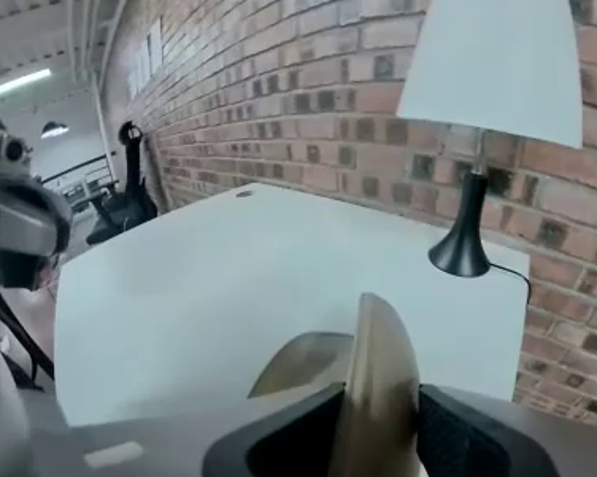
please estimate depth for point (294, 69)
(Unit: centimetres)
55.4 cm
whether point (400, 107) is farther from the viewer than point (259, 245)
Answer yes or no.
no
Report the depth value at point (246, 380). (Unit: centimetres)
20.6 cm
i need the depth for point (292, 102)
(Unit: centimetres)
59.6 cm
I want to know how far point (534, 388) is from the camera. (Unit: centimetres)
31.6 cm
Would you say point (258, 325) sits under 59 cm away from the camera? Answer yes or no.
yes
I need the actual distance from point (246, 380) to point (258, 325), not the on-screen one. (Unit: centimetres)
6.9 cm
